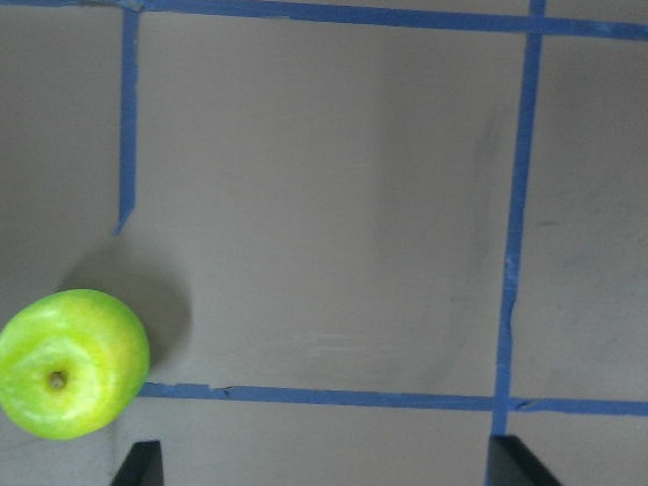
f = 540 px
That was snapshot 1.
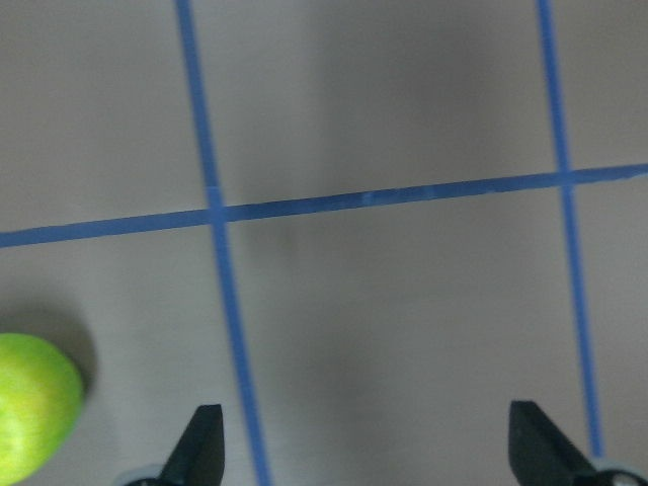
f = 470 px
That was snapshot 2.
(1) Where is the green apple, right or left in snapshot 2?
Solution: Left
